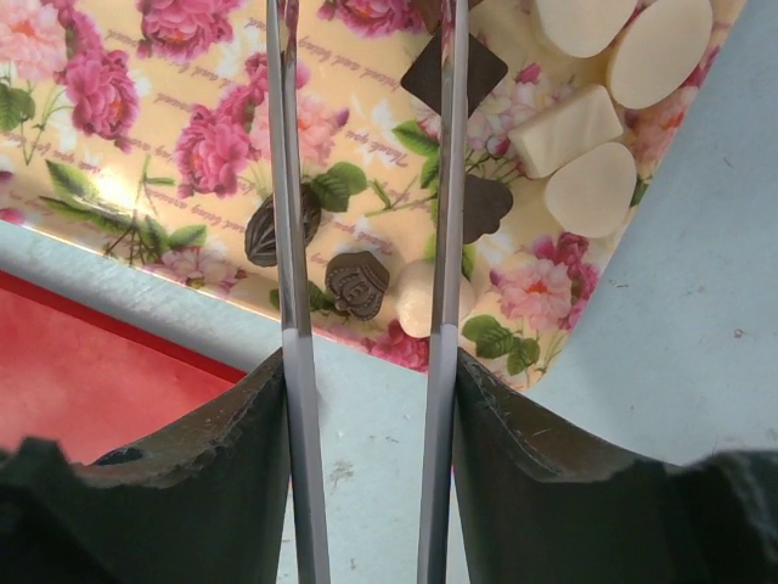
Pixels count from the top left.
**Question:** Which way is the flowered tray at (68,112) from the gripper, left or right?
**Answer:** Should be left.

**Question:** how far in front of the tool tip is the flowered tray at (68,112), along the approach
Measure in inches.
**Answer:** 4.1 in forward.

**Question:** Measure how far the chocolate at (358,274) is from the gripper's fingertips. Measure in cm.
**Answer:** I estimate 6.5 cm.

